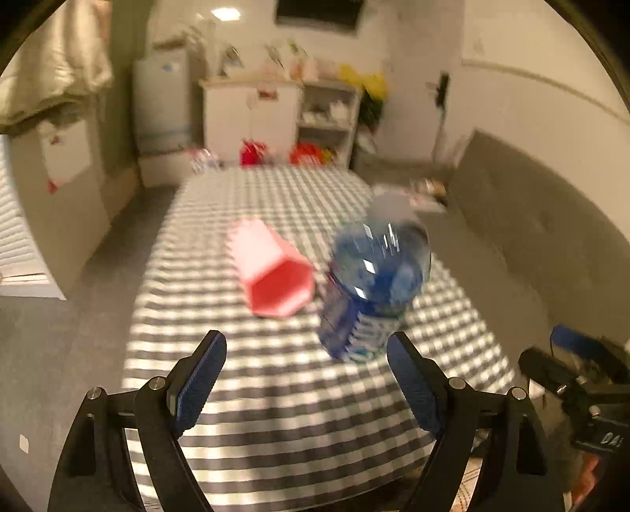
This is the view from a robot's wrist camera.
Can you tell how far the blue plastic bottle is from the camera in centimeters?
14.0
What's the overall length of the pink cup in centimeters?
10.4
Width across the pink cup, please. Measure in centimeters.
5.6
